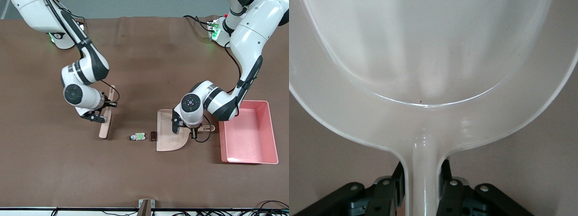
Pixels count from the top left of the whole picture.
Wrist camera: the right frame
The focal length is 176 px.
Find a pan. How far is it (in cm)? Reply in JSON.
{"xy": [433, 67], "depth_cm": 16.6}
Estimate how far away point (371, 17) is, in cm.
15.3
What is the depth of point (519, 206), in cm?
9.3
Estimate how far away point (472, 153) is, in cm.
20.8
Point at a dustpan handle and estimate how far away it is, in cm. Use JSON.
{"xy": [423, 162], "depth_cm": 13.5}
